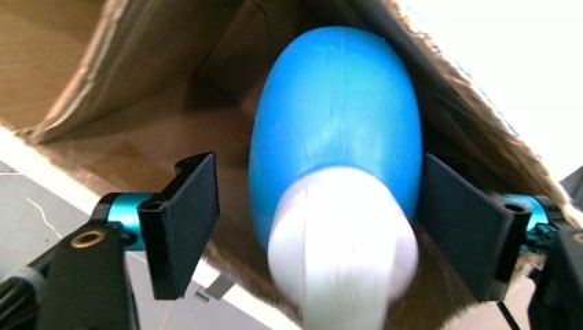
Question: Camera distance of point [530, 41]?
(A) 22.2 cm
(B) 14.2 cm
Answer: A

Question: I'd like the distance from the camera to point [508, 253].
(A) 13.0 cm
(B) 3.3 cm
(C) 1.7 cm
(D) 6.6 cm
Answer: D

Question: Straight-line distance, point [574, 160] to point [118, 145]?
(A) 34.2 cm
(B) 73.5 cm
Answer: A

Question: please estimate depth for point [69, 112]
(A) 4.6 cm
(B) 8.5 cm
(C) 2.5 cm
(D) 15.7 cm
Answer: B

